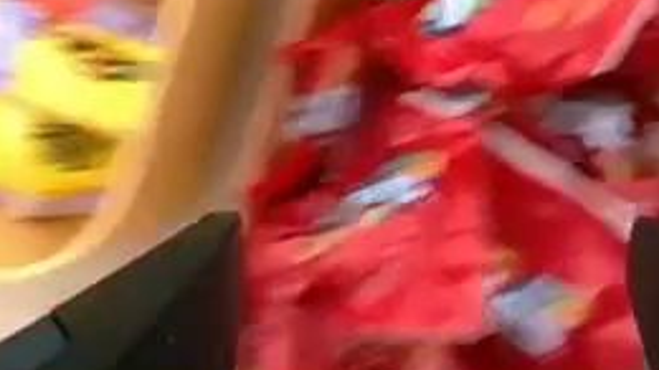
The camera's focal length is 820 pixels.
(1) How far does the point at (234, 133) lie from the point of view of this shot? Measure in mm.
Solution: 281mm
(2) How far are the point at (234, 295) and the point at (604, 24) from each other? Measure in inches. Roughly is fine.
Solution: 6in
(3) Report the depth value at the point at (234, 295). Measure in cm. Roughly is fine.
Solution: 10cm
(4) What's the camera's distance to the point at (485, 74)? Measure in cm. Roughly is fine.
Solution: 21cm
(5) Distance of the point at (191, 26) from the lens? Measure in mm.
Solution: 216mm
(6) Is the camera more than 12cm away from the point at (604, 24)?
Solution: yes
